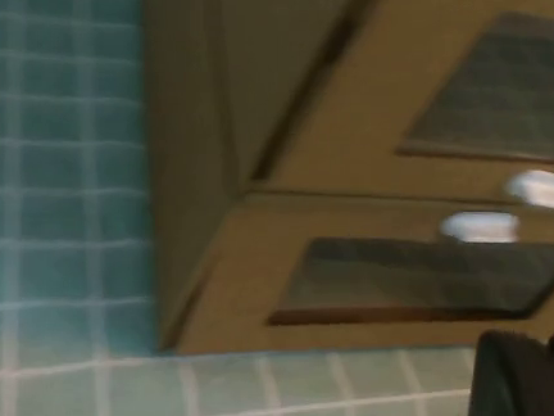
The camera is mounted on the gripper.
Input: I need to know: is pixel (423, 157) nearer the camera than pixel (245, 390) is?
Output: Yep
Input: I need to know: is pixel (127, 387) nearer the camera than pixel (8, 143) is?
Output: Yep
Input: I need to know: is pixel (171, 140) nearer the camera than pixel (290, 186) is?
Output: Nope
